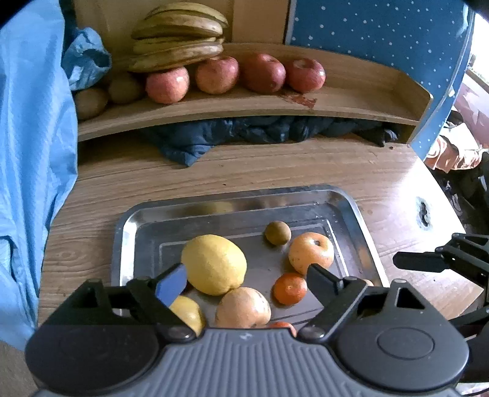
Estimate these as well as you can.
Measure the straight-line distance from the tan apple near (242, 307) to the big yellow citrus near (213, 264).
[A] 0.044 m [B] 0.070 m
A
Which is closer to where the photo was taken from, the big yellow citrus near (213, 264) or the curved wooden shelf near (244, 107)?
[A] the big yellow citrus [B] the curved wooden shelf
A
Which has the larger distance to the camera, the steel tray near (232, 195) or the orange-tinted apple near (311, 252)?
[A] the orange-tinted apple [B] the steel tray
B
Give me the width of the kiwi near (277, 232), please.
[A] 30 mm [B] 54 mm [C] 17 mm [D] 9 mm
A
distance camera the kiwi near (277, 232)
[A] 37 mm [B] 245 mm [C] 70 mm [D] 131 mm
B
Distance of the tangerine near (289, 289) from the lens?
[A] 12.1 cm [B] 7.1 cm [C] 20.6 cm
C
